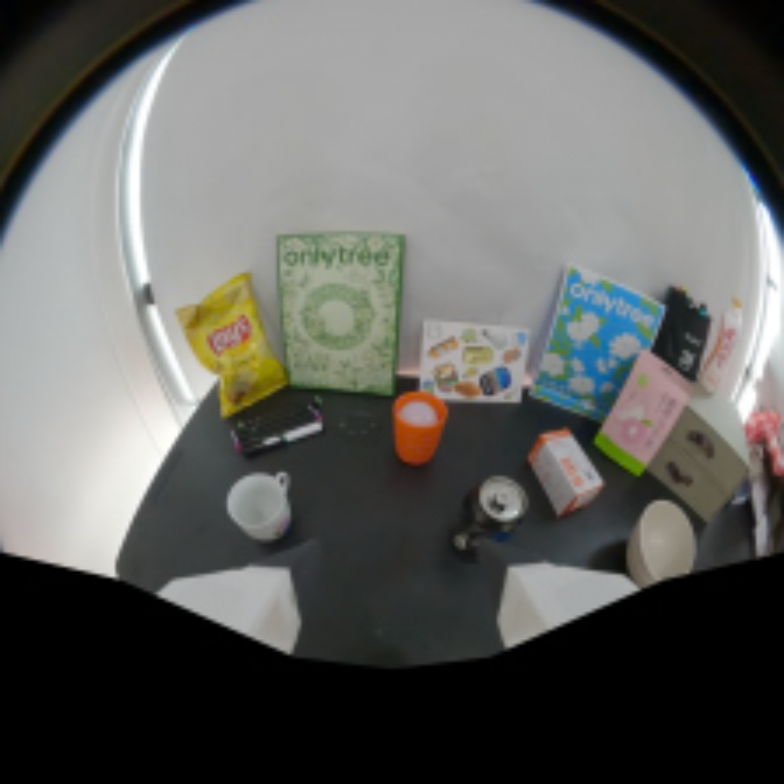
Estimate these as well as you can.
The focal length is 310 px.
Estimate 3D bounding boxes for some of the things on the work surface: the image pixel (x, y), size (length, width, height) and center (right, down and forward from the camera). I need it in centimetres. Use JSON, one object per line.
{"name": "black soda can", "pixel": [491, 509], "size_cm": [6.4, 6.2, 11.1], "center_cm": [10.6, 15.4, 31.8]}
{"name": "white mug", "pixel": [257, 505], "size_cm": [8.6, 7.7, 6.9], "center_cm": [-15.7, 15.3, 33.5]}
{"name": "orange and white box", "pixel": [565, 474], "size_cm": [12.1, 7.0, 6.1], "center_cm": [26.0, 12.8, 39.9]}
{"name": "orange cup", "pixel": [414, 446], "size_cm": [7.0, 6.5, 8.4], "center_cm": [3.6, 6.2, 44.8]}

